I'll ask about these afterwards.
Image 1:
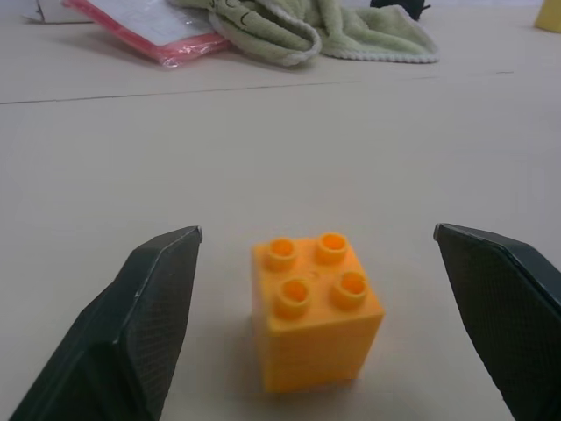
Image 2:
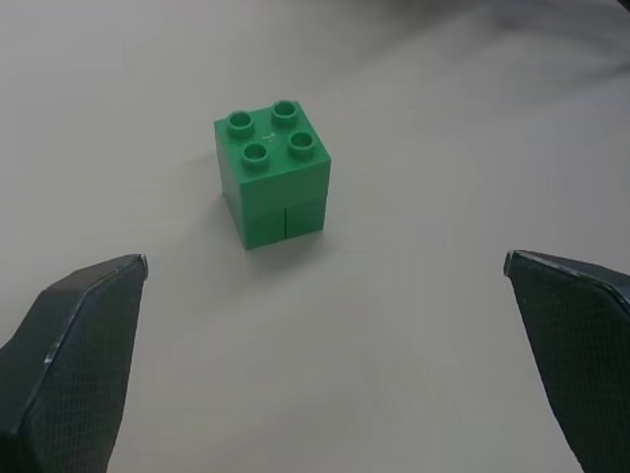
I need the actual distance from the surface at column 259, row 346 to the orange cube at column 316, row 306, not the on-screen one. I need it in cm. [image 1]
2.6 cm
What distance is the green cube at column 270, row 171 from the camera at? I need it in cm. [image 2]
16.5 cm
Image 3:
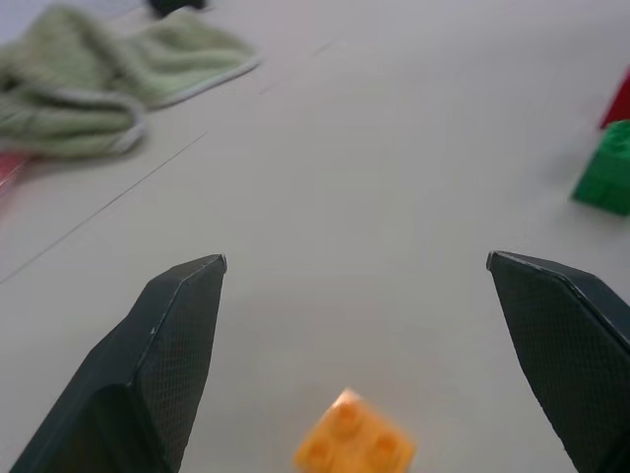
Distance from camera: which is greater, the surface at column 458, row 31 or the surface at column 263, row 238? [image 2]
the surface at column 458, row 31
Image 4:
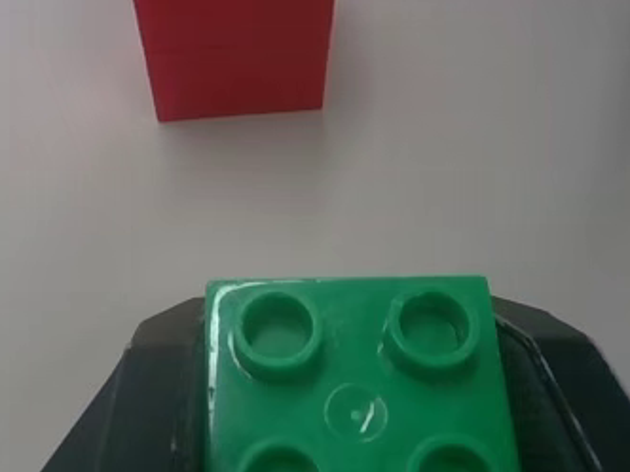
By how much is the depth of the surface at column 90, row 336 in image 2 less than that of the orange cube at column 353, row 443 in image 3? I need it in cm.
5.2 cm
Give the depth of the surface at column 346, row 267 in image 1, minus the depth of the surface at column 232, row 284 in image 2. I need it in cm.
-8.2 cm
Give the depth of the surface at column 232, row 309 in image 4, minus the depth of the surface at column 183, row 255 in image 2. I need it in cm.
-10.4 cm
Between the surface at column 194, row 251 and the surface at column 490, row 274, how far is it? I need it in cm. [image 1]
7.2 cm
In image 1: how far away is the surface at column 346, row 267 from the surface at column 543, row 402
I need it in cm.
4.9 cm
